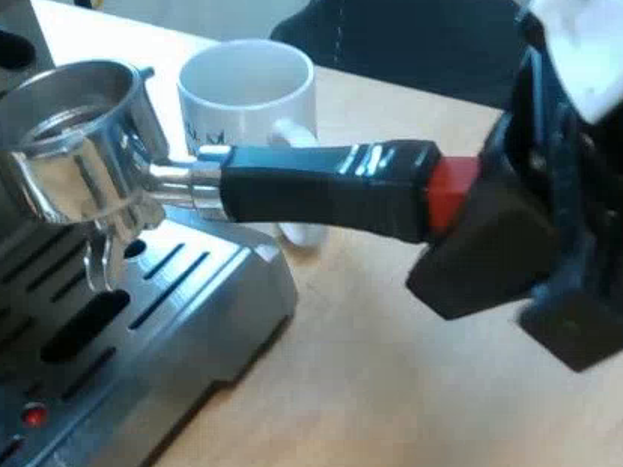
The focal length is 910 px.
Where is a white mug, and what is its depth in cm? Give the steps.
Location: (249, 91)
Edge pixels: (180, 98), (313, 91)
Apparent size = sqrt((313 - 180)^2 + (98 - 91)^2) = 133 px
Real size ≈ 7.6 cm
Depth = focal length * real size / apparent size = 910 * 7.6 / 133 = 52.0 cm
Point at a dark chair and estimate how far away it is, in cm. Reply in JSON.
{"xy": [411, 20], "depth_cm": 120.4}
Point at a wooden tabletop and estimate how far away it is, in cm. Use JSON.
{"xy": [441, 439], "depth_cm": 45.5}
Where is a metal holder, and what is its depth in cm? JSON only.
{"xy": [80, 139], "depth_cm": 32.3}
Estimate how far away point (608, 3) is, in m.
0.22
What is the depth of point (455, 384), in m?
0.48
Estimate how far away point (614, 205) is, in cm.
22.3
